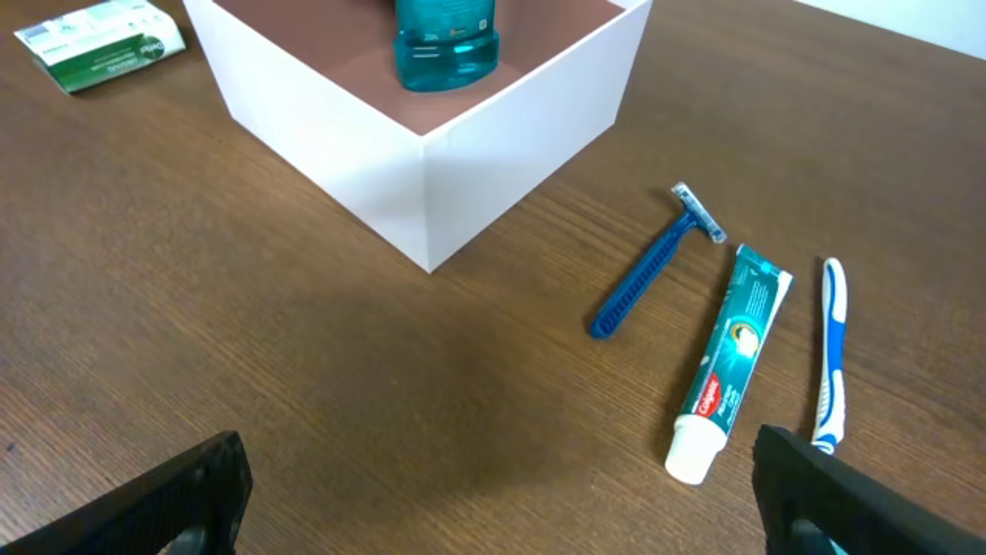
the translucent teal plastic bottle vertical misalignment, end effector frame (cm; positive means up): 7.3
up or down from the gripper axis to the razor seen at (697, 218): down
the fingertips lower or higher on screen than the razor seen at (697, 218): lower
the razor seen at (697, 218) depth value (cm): 30.5
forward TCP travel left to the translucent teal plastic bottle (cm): 31.0
